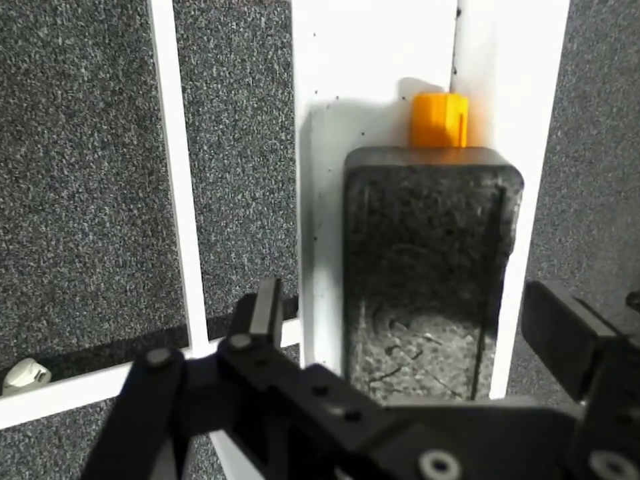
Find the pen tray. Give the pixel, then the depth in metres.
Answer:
[371, 39], 0.151 metres

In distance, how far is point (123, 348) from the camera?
0.945 meters

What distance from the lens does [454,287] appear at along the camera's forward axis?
0.144 meters

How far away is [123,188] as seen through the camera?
2.794 ft

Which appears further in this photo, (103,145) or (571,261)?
(571,261)

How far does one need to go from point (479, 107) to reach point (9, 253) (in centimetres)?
87.1

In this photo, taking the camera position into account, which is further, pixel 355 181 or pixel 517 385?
pixel 517 385

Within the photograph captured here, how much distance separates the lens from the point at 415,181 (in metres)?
0.134

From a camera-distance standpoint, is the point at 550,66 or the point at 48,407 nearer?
the point at 550,66

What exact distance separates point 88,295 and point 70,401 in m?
0.197

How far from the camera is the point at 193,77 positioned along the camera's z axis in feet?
2.793

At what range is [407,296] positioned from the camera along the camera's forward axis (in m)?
0.145

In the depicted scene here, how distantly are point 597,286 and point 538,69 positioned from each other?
1.871 meters

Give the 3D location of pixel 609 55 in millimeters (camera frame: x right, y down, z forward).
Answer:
(867, -556, 1388)

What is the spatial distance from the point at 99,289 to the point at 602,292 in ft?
5.806

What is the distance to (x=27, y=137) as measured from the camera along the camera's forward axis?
0.757 m

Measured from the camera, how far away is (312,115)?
0.485 ft

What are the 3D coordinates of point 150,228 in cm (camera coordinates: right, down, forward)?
(-33.6, -2.3, 89.7)
